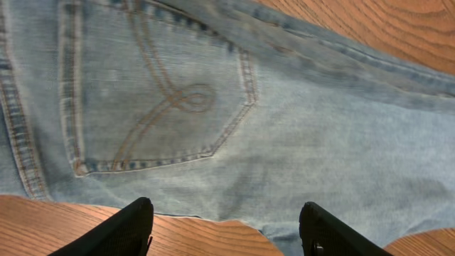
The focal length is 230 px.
Would moving right or moving left take the gripper toward the back pocket at column 158, row 93? left
In this photo, is the gripper on the right or the left side of the jeans at column 201, row 105? right
Would the fingertips overshoot the back pocket at column 158, row 93 if the gripper advanced 270 millimetres? yes
